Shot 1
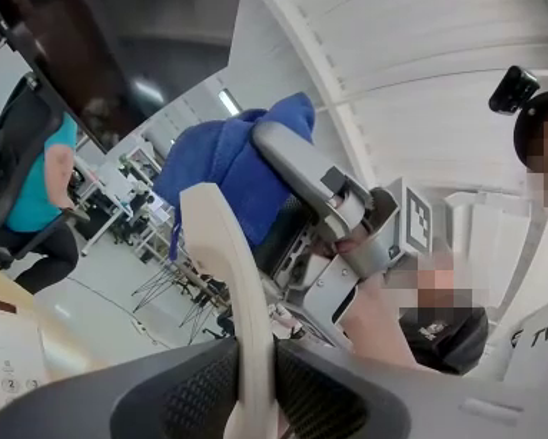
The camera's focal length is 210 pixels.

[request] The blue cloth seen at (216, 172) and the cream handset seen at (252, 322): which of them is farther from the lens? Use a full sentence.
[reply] Of the blue cloth seen at (216, 172) and the cream handset seen at (252, 322), the more remote from the camera is the blue cloth.
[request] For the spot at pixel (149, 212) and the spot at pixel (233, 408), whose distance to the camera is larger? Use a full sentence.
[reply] Between the spot at pixel (149, 212) and the spot at pixel (233, 408), the one lying at greater depth is the spot at pixel (149, 212).
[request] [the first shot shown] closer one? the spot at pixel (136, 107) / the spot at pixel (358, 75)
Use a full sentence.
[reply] The spot at pixel (136, 107) and the spot at pixel (358, 75) differ in depth, and the closer of them is the spot at pixel (136, 107).
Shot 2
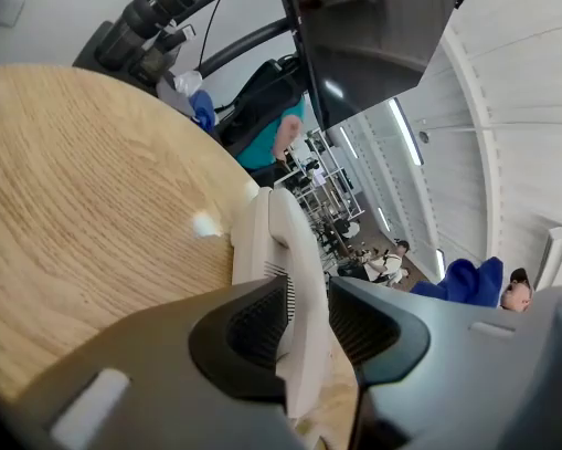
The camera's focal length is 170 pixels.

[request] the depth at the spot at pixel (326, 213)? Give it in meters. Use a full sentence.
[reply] The spot at pixel (326, 213) sits 4.341 m from the camera.
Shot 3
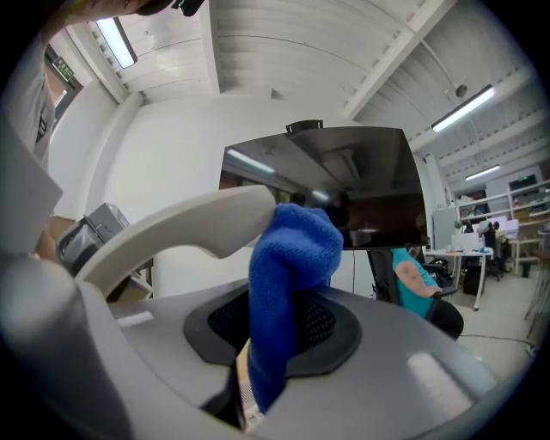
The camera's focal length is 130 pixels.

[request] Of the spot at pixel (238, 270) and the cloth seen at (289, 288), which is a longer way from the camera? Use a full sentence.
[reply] Comparing how far the spot at pixel (238, 270) and the cloth seen at (289, 288) are from the camera, the farther is the spot at pixel (238, 270).
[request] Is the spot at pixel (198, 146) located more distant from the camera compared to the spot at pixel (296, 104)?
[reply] Nope
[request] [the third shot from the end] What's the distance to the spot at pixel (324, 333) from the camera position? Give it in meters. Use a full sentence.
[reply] The range from the camera to the spot at pixel (324, 333) is 0.159 m.
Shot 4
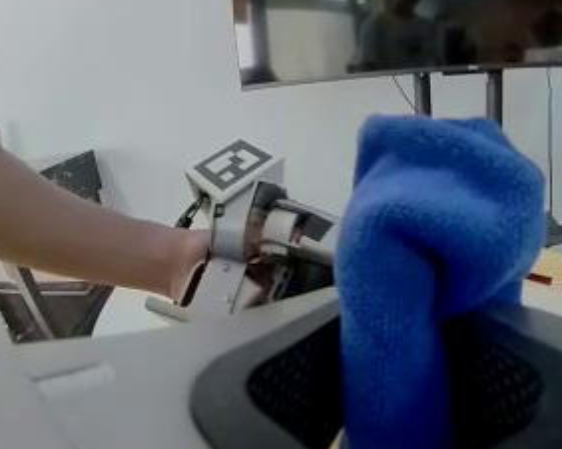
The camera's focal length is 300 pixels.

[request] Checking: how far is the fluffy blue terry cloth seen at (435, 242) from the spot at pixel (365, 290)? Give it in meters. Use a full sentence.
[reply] Taking depth into account, the fluffy blue terry cloth seen at (435, 242) and the spot at pixel (365, 290) are 0.022 m apart.
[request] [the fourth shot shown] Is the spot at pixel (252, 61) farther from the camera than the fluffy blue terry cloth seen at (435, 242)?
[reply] Yep
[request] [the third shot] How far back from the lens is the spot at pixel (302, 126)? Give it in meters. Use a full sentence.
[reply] From the lens, the spot at pixel (302, 126) is about 0.775 m away.
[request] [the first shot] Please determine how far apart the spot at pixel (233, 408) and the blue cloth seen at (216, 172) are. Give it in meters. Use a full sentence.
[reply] The distance separating the spot at pixel (233, 408) and the blue cloth seen at (216, 172) is roughly 0.151 m.
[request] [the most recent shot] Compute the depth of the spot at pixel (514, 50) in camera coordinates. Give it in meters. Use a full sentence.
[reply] The spot at pixel (514, 50) appears at a camera distance of 0.427 m.
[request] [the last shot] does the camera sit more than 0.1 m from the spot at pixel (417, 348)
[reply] Nope
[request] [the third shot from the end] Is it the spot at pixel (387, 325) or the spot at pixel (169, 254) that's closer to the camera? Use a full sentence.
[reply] Of the spot at pixel (169, 254) and the spot at pixel (387, 325), the one nearer the lens is the spot at pixel (387, 325).
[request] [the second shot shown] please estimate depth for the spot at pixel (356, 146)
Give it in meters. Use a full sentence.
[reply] Seen from the camera, the spot at pixel (356, 146) lies at a depth of 3.714 m.
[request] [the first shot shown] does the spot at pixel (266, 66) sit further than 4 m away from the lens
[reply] Nope
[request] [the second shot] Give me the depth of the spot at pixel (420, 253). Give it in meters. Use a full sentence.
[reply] The z-distance from the camera to the spot at pixel (420, 253) is 3.912 m.
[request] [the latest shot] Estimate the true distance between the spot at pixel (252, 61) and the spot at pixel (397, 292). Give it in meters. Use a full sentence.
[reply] Going straight from the spot at pixel (252, 61) to the spot at pixel (397, 292) covers 0.811 m.
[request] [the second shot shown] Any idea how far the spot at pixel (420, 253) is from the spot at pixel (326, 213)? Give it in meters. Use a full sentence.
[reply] In the real scene, the spot at pixel (420, 253) and the spot at pixel (326, 213) are separated by 3.104 m, point to point.
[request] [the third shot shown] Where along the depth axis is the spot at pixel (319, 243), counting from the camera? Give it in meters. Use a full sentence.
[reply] The spot at pixel (319, 243) has a depth from the camera of 0.082 m.
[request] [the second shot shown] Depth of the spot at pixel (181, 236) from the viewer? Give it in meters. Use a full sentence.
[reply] Seen from the camera, the spot at pixel (181, 236) lies at a depth of 0.140 m.
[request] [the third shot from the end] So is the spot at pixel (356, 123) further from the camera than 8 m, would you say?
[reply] Nope
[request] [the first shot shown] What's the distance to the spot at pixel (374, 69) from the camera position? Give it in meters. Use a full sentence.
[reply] Looking through the camera, the spot at pixel (374, 69) is about 1.579 m away.
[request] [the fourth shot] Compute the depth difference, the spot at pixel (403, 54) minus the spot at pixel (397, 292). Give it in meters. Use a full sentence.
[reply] The spot at pixel (403, 54) is more remote from the camera than the spot at pixel (397, 292) by 0.481 m.
